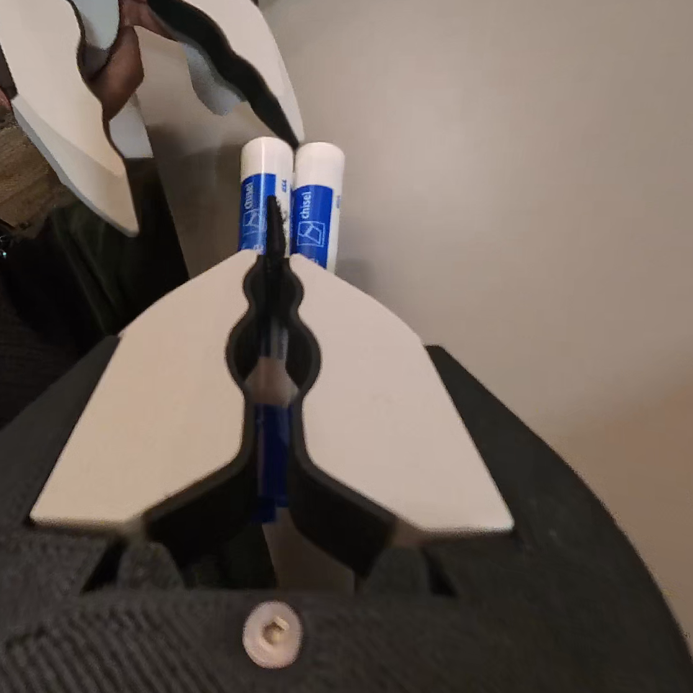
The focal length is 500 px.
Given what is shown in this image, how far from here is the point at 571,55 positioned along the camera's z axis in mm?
210

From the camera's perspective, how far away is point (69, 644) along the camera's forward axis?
0.163 feet

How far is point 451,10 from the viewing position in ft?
0.769

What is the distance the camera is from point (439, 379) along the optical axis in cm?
9.3

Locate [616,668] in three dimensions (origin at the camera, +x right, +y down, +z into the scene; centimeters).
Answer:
(2.7, 3.2, 6.1)

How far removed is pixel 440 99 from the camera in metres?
0.220

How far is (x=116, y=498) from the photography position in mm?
66

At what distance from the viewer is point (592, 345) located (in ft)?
0.577

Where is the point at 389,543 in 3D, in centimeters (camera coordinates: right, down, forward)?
(0.5, 2.5, 7.1)

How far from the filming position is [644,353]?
0.171 metres

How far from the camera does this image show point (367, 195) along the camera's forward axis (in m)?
0.214
